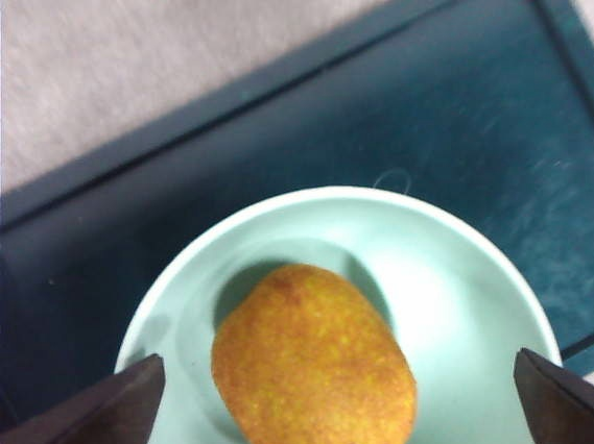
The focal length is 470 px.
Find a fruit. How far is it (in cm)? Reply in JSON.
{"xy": [312, 377], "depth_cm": 14.2}
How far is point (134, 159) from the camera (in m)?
0.185
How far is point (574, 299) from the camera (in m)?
0.195
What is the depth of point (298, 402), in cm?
14.1
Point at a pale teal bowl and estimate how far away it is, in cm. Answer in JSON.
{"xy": [470, 314], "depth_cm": 16.5}
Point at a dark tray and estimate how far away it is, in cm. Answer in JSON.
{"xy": [312, 134], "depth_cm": 19.1}
